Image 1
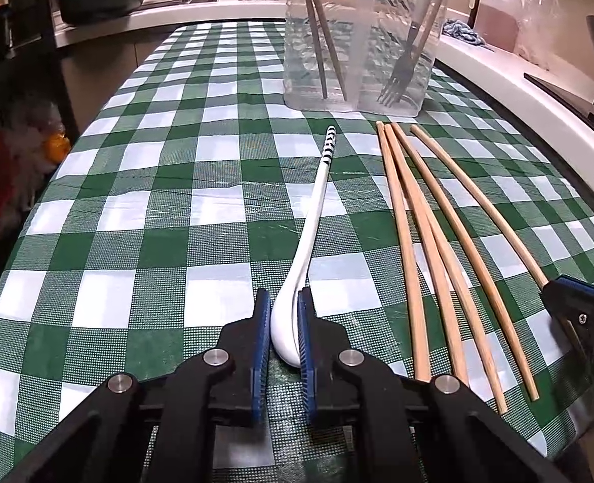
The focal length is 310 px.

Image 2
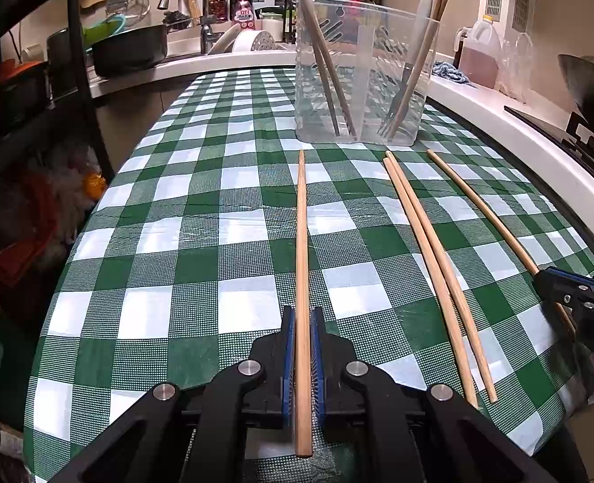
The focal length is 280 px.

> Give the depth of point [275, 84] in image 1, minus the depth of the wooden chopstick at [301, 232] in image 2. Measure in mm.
138 millimetres
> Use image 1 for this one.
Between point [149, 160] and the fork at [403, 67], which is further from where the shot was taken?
the fork at [403, 67]
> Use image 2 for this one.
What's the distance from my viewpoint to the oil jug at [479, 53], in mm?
538 millimetres
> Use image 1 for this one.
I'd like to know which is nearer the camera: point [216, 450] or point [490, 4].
point [216, 450]
